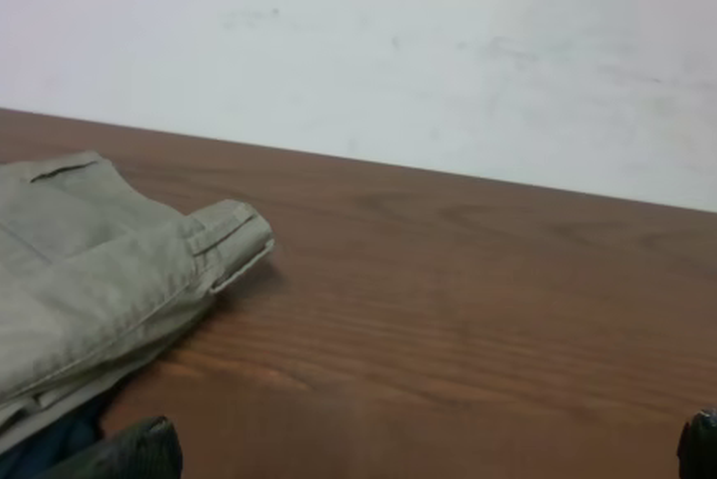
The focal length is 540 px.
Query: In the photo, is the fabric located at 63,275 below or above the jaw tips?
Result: Above
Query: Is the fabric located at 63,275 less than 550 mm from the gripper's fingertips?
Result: Yes
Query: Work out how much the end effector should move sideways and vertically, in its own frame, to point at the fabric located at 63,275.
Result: Left 181 mm, then down 52 mm
